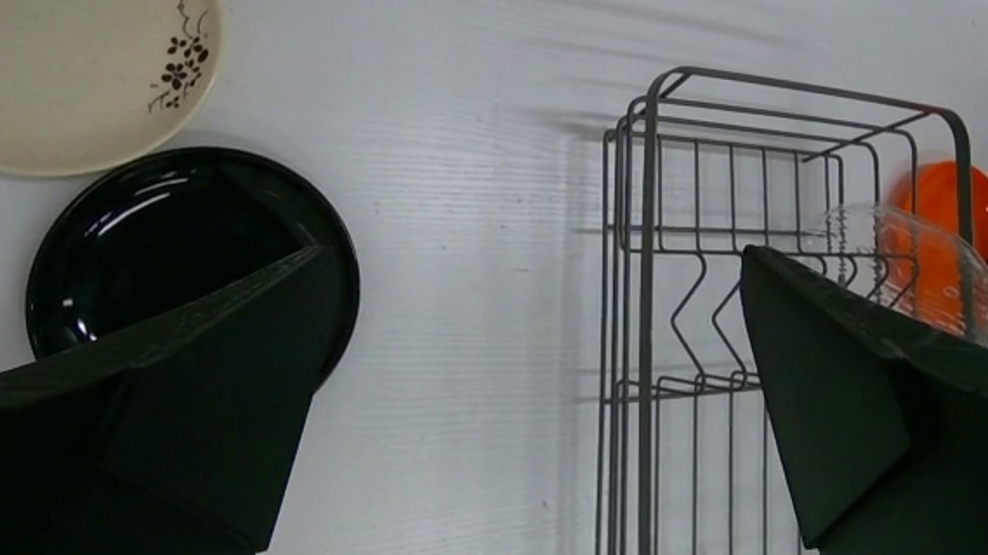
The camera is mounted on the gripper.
Facing the same way as the lens, would the rack located at (723, 160) be off to your right or left?
right

Which way should the camera pan to bring the rack located at (723, 160) to the middle of the frame: left or right?
right

If I flick the black plate located at (183, 221) sideways toward whichever left-or-right border of the image is farthest, does it go right or left?
right

